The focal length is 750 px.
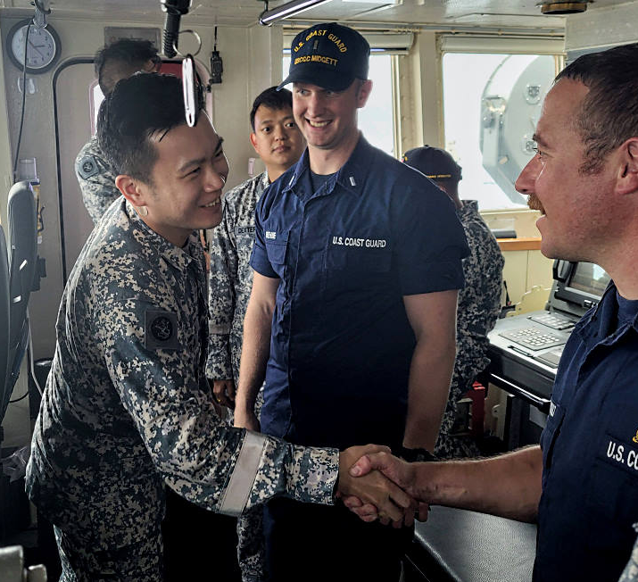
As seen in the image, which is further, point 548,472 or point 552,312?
point 552,312

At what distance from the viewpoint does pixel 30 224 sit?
3323 millimetres

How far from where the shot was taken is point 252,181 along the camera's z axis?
3.34 meters

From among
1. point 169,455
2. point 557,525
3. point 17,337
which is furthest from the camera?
point 17,337

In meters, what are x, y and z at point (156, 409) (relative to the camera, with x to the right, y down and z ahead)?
(-0.36, 0.26, 1.69)

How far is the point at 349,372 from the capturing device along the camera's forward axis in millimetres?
2284

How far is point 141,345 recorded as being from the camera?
168 centimetres

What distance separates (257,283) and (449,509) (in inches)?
38.7

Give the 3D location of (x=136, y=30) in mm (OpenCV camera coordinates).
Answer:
(-1116, -1587, 4581)

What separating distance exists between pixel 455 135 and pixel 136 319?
4.63 m

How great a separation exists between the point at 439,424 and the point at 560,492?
1.04 metres

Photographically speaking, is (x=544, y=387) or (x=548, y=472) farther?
(x=544, y=387)

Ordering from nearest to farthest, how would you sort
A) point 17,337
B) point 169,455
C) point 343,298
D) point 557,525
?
point 557,525 → point 169,455 → point 343,298 → point 17,337

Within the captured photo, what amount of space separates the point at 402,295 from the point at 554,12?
2308 mm

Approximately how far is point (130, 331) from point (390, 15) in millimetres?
3611

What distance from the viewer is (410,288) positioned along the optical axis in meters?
2.24

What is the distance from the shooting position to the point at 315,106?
2372mm

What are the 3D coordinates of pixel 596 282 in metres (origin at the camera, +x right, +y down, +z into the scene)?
(1.41, -0.04, 3.78)

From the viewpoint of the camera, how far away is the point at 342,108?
2.39 meters

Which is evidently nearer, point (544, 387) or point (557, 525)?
point (557, 525)

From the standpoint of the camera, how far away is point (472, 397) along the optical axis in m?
4.60

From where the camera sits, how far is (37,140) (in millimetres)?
4541

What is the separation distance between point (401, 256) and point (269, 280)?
1.75 ft
